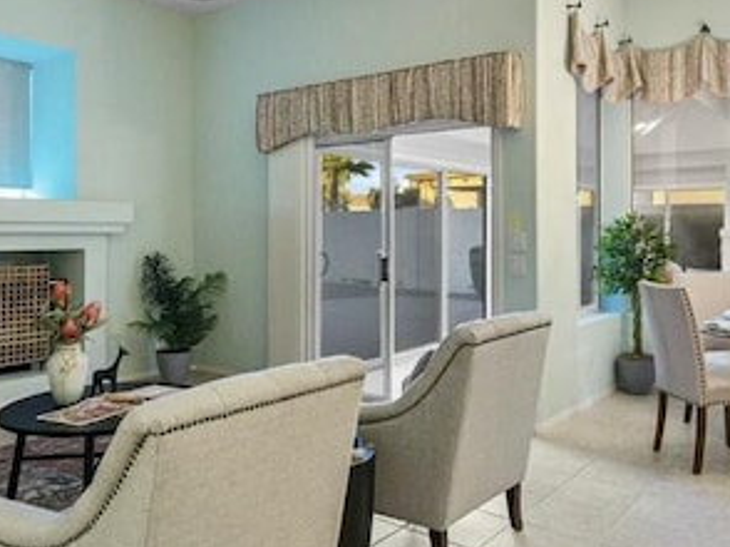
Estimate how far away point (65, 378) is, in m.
3.199
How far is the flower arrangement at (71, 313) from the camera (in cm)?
326.8
